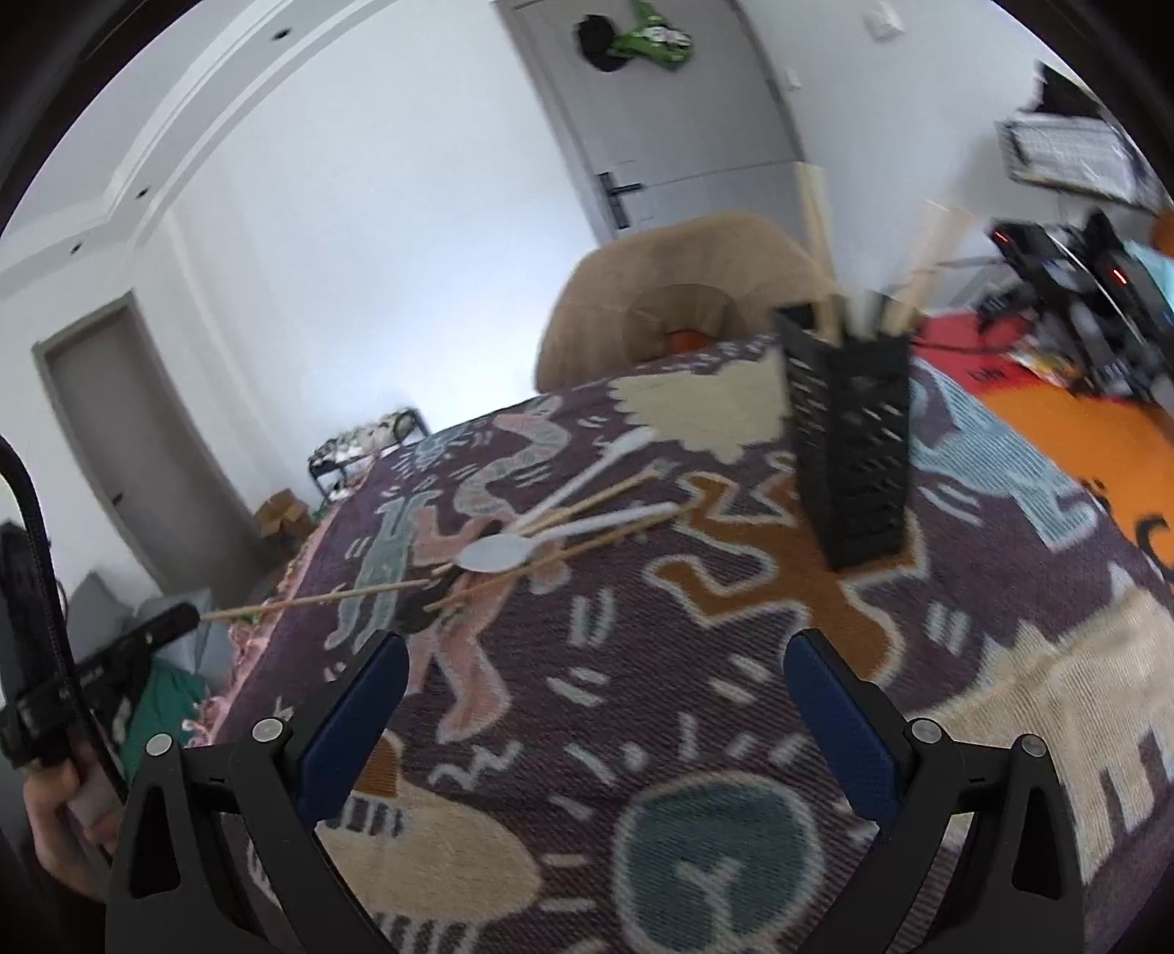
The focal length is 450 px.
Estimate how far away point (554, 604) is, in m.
0.267
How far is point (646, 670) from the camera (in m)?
0.209
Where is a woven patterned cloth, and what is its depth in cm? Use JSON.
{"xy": [596, 766], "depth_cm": 17.2}
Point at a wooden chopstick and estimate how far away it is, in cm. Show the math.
Position in the image: (617, 534)
Endpoints: (424, 610), (695, 504)
Size in the image = √((695 - 424)² + (610 - 504)²) = 291 px
Actual size ≈ 20.2 cm
Distance = focal length × actual size / size in the image = 450 × 20.2 / 291 = 31.2 cm
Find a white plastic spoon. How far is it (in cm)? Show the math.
Position in the image: (503, 551)
Endpoints: (456, 564), (678, 508)
Size in the image = √((678 - 456)² + (564 - 508)²) = 229 px
Actual size ≈ 15.8 cm
Distance = focal length × actual size / size in the image = 450 × 15.8 / 229 = 31.0 cm
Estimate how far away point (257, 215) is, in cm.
132.4
